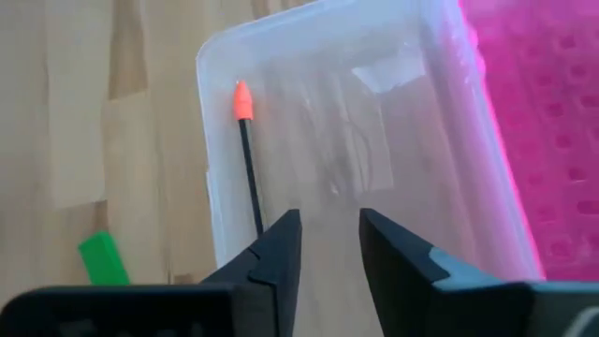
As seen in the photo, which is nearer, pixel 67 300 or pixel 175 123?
pixel 67 300

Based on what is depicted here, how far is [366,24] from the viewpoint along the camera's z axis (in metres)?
0.167

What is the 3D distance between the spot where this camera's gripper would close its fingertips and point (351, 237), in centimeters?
6.7

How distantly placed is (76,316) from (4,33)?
1.052 ft

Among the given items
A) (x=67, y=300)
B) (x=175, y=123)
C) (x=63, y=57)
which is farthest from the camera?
(x=63, y=57)

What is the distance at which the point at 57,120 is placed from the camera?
221mm

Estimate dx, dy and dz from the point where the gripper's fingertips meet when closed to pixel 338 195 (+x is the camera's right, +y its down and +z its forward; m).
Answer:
(0.009, -0.004, 0.067)

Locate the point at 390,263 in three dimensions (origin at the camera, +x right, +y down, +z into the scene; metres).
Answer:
(0.022, 0.024, 0.077)

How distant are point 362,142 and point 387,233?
10.0 centimetres

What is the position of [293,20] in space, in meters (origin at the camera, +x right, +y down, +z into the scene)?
(-0.006, -0.079, 0.159)

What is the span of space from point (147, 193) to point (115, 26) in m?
0.129

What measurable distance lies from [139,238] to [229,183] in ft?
0.232

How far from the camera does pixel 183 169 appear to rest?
0.197 metres

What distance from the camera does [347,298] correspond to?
0.168 meters

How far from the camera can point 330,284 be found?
6.71 inches

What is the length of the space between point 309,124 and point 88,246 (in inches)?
6.51

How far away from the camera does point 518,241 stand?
156 millimetres

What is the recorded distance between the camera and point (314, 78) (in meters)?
0.188

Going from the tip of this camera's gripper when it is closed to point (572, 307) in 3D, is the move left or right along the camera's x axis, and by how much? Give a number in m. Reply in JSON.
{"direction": "right", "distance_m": 0.021}

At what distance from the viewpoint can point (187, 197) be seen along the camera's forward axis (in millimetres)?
194

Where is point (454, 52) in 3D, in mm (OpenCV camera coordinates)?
(74, -58, 149)

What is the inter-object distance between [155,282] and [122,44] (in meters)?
0.170

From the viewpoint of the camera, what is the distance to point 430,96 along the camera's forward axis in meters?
0.174

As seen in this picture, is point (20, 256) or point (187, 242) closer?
point (187, 242)

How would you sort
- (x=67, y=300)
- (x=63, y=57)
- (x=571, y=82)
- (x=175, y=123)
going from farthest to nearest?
(x=63, y=57)
(x=175, y=123)
(x=571, y=82)
(x=67, y=300)

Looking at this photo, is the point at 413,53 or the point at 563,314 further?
the point at 413,53

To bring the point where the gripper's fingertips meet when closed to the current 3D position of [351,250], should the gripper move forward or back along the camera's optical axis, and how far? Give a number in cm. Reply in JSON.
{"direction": "forward", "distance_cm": 6.2}
